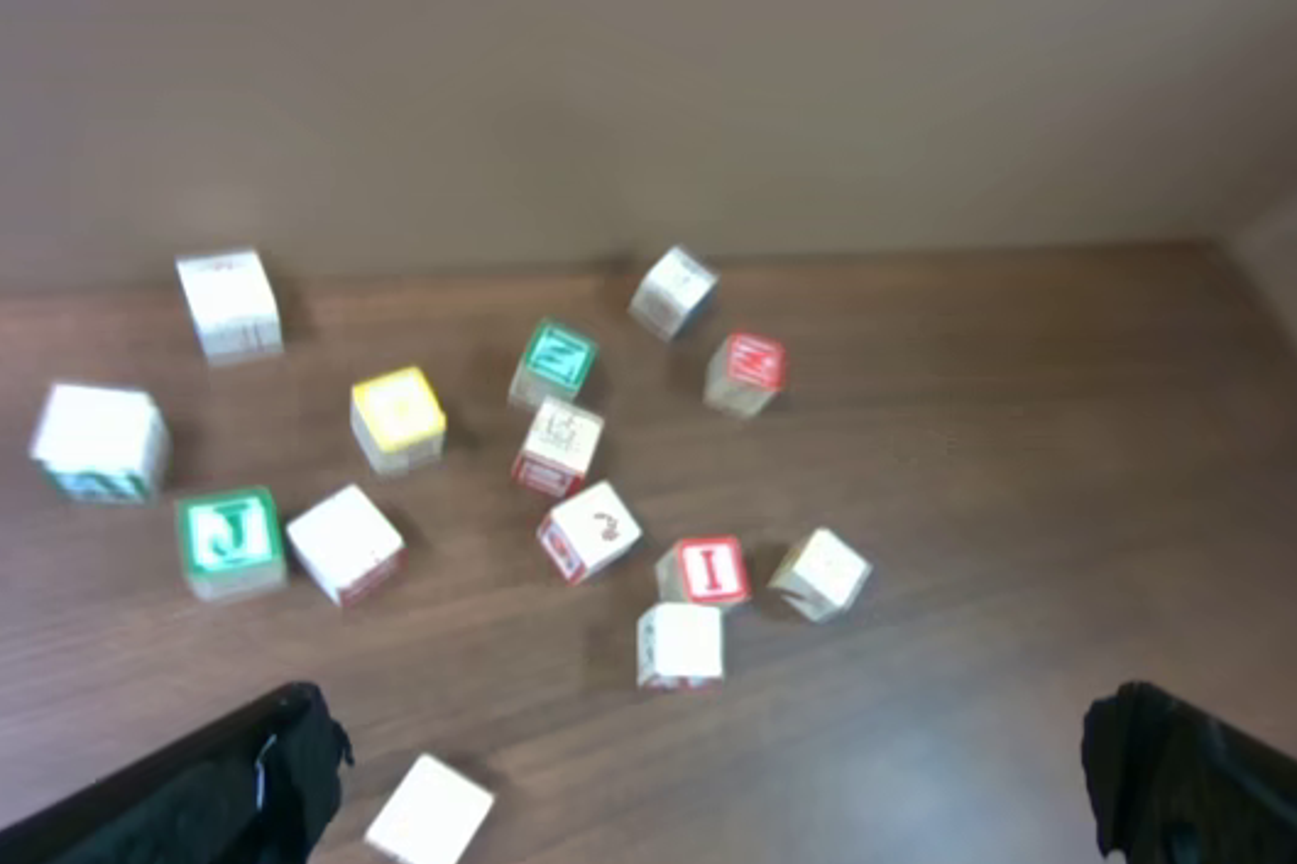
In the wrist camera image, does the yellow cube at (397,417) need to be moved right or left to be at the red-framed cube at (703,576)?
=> Right.
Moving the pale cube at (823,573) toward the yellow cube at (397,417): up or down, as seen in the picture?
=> Up.
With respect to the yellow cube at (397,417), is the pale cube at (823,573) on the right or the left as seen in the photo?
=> Right.
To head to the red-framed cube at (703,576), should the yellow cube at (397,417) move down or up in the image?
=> Down.
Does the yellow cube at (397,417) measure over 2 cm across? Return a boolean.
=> True
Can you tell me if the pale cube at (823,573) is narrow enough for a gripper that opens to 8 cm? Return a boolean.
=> True
